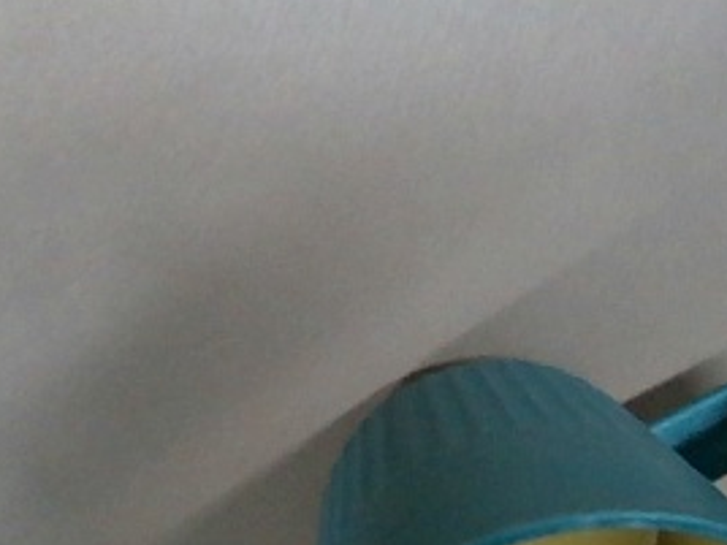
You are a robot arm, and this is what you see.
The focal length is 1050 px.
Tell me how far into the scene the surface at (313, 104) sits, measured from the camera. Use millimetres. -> Approx. 218 mm
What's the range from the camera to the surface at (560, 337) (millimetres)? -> Approx. 233 mm
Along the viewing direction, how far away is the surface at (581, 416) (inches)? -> Approx. 7.3 in
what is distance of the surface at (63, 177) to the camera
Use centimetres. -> Approx. 22.0 cm
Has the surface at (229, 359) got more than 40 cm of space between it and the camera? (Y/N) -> N
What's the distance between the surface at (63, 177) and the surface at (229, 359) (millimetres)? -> Approx. 52 mm
